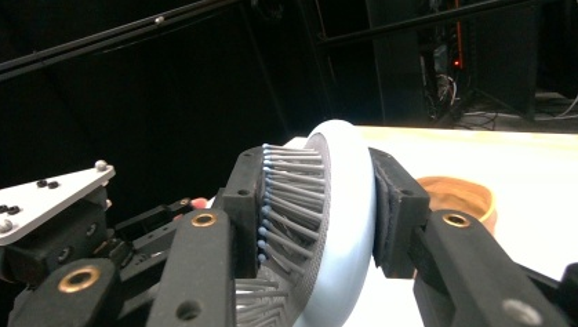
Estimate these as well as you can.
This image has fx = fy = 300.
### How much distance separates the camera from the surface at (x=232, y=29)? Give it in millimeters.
1271 millimetres

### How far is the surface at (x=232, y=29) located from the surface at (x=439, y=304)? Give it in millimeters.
1374 millimetres

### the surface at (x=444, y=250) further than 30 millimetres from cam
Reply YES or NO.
YES

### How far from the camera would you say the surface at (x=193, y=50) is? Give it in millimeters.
1167 millimetres

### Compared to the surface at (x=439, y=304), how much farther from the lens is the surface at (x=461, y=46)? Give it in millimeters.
1668 millimetres

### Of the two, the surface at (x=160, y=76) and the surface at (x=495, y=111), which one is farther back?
the surface at (x=495, y=111)

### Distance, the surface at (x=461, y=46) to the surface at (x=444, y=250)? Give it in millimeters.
2056 millimetres

